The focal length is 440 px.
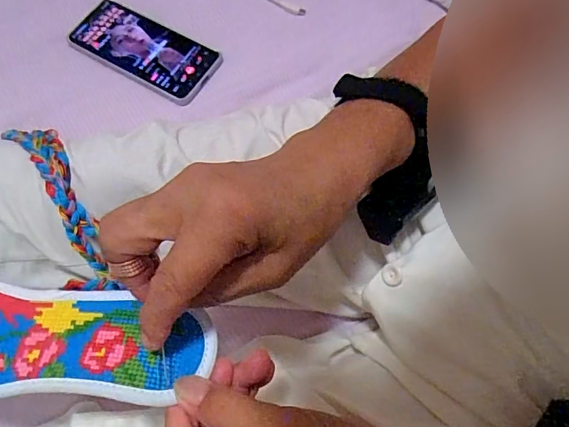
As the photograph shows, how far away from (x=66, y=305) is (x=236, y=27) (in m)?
0.384

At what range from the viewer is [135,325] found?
226 mm

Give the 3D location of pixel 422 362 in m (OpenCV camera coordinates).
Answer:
(0.090, 0.099, 0.309)

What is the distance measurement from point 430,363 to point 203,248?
0.657 feet

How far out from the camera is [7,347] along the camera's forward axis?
8.77 inches

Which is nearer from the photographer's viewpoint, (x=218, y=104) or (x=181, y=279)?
(x=181, y=279)

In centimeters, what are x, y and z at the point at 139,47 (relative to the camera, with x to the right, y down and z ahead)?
(-16.0, -18.3, 47.8)

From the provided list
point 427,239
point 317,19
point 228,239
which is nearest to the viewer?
point 228,239

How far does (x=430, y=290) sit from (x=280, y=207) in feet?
0.548

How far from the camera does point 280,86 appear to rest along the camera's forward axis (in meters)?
0.485

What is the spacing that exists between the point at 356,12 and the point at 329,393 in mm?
430

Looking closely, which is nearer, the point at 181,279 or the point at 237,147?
the point at 181,279

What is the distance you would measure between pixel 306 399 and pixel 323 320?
0.347 ft

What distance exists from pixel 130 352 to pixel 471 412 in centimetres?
21.3

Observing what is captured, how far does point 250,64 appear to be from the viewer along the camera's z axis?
492 millimetres

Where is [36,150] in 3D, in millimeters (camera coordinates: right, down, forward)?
(-197, -50, 329)

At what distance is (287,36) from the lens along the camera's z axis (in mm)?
516

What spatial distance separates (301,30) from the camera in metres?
0.526

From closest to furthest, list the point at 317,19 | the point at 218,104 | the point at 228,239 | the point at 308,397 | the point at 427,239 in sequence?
the point at 228,239 → the point at 308,397 → the point at 427,239 → the point at 218,104 → the point at 317,19

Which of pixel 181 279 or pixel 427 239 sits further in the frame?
pixel 427 239

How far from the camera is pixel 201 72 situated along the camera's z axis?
0.476 meters

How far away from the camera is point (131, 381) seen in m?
0.207

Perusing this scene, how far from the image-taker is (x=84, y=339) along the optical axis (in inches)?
8.69
